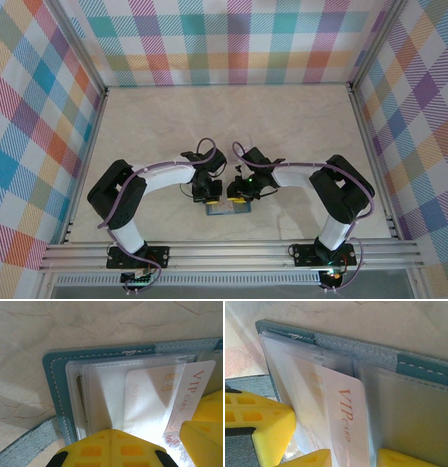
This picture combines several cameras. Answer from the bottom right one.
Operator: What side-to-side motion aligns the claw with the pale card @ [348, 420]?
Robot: 0.2 cm left.
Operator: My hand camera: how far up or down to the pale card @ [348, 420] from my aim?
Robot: 2.0 cm up.
